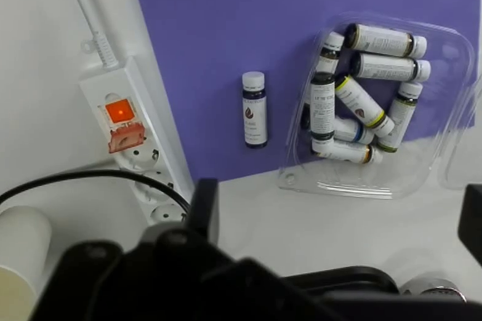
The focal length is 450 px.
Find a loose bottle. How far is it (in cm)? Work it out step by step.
Location: (256, 109)
Opposite edges: (252, 71), (256, 146)
Size in the image = √((256 - 252)² + (146 - 71)²) = 75 px
Real size ≈ 7.8 cm
Distance from the camera = focal length · real size / size in the image = 450 · 7.8 / 75 = 46.8 cm
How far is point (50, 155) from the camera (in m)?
0.474
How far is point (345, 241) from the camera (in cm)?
57.8
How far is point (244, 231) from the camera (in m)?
0.549
